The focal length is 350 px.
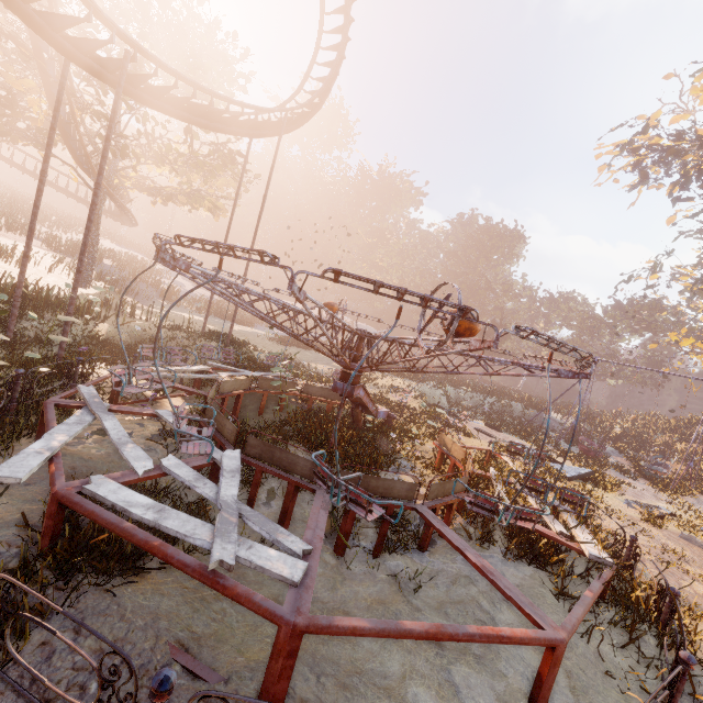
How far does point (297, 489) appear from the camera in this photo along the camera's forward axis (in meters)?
6.05

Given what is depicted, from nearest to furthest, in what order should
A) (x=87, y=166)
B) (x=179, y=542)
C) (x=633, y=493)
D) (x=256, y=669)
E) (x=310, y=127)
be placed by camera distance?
(x=256, y=669)
(x=179, y=542)
(x=633, y=493)
(x=87, y=166)
(x=310, y=127)

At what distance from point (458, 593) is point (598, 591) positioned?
2020 mm

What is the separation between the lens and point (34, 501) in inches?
198

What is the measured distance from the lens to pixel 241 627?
4.43 meters

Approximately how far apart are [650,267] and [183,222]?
7994 cm

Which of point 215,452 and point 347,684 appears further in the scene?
point 215,452

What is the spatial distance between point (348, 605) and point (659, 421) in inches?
1647

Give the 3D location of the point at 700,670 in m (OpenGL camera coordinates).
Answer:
(5.12, -4.68, -5.16)

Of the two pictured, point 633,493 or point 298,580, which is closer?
point 298,580

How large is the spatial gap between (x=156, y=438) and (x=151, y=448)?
17.6 inches

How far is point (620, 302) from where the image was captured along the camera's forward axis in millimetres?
55562

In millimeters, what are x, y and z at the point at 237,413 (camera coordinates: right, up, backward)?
(-3457, -1887, -10688)

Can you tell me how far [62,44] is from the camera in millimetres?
9273

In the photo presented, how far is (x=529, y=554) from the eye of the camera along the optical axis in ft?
23.0

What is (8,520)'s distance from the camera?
4520 mm

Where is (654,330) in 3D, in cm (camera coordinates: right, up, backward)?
(3998, 283, -4644)

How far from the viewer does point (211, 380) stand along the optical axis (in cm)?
1334

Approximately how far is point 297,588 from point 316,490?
7.18 feet

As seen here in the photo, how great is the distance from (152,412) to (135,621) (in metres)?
4.13

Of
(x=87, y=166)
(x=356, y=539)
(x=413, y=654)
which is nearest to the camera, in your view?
(x=413, y=654)

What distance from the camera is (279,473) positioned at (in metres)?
6.06

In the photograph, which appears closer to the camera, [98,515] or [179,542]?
[98,515]
